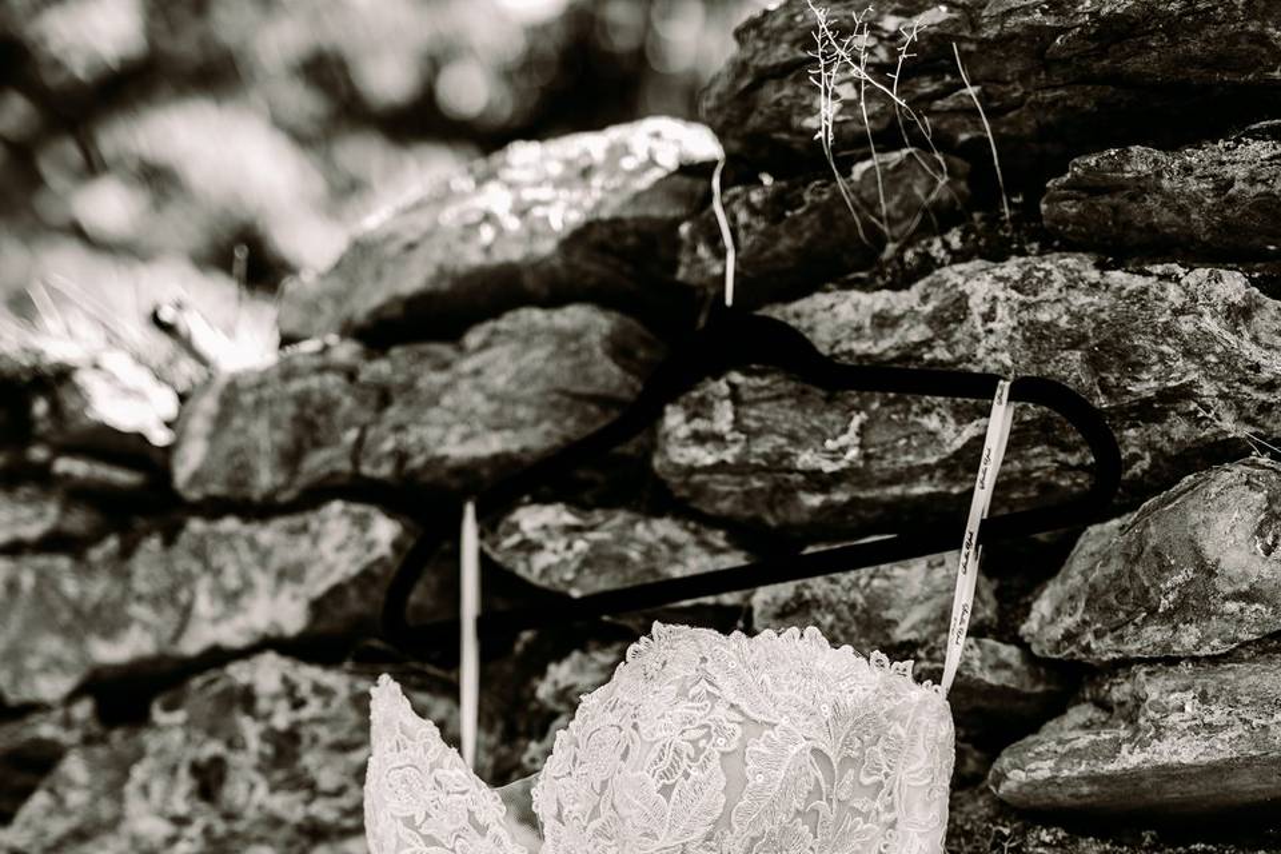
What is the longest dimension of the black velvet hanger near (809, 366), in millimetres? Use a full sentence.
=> The real-world length of the black velvet hanger near (809, 366) comes to approximately 389 millimetres.
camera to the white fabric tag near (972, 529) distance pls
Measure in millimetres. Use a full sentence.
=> Along the camera's viewing axis, the white fabric tag near (972, 529) is 823 millimetres out.
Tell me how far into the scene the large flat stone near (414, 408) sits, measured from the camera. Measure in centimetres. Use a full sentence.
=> The distance between the lens and the large flat stone near (414, 408) is 110.0 centimetres.
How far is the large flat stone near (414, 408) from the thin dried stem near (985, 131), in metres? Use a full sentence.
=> The straight-line distance between the large flat stone near (414, 408) and the thin dried stem near (985, 131) is 0.428 metres.
